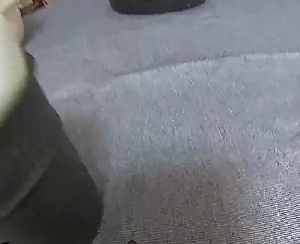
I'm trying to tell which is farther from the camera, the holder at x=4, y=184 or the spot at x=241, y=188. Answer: the spot at x=241, y=188
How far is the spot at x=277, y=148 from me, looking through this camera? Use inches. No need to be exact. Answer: ~7 in
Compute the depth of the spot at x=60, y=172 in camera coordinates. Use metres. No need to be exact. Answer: ~0.11 m
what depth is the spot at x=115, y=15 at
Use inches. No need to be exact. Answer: ~15 in
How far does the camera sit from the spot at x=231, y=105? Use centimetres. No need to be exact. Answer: ~21 cm
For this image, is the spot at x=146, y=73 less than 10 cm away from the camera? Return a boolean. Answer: false
